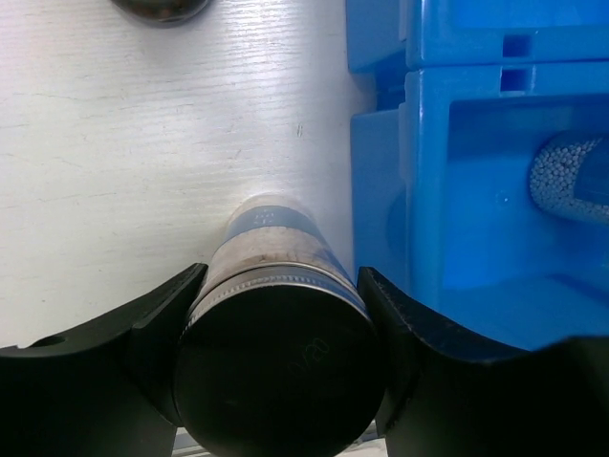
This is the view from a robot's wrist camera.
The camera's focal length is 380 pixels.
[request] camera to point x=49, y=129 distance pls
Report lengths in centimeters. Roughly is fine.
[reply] 20
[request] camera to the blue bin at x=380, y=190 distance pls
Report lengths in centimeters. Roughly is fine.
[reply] 19
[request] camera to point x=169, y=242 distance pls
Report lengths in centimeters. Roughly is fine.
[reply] 23
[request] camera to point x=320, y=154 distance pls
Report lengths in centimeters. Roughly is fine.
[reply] 24
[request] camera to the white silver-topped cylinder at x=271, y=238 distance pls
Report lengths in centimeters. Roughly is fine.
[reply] 13
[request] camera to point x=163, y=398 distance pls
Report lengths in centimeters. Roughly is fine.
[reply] 10
